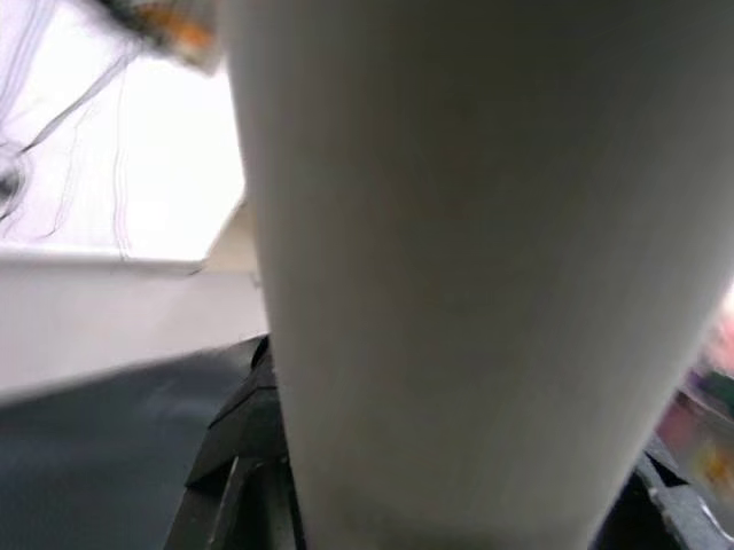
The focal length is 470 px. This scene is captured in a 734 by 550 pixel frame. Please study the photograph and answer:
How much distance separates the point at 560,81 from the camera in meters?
0.044

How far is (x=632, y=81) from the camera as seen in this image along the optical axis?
0.145 ft

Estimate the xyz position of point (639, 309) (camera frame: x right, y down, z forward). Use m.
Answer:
(0.031, 0.004, 0.052)

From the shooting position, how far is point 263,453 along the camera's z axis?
0.067 m

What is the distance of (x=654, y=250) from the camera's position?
0.165 feet

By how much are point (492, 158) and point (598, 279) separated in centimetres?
1.8

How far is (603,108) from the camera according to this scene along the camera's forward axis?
0.045m

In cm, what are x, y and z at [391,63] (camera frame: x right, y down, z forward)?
(0.2, -2.0, 4.6)

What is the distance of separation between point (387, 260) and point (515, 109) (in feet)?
0.066

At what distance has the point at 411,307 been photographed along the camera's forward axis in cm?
5.2

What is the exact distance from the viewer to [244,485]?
0.212ft

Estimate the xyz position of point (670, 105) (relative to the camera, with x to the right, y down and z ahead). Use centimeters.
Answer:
(3.0, -1.6, 4.6)

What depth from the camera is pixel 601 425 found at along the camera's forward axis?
58mm

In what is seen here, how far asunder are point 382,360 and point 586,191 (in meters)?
0.029

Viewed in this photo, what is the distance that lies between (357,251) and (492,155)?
1.8 centimetres

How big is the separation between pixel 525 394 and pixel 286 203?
36mm

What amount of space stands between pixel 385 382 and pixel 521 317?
0.058 feet

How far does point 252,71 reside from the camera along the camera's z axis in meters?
0.053
